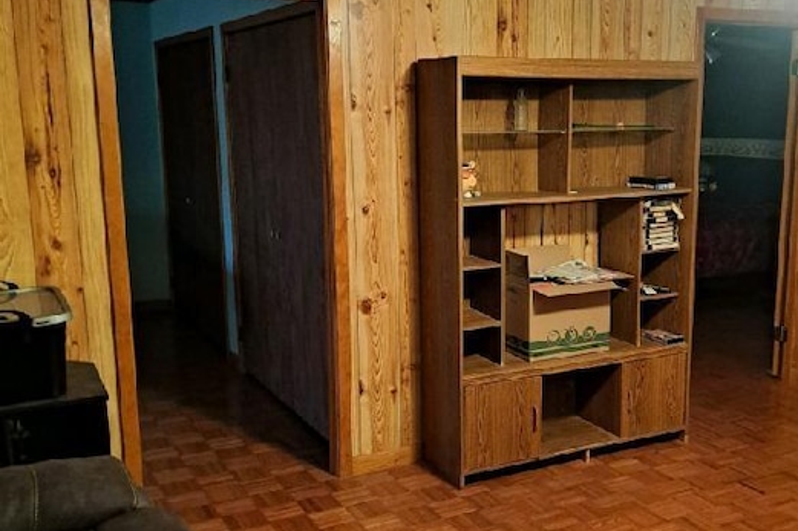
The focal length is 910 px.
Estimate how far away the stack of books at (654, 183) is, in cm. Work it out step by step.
Opposite edges: (626, 183), (676, 183)
Real size ≈ 21.7 cm
Size in the image = 676 − 626 = 50 px
Distance from the camera = focal length × real size / size in the image = 910 × 21.7 / 50 = 394.9 cm
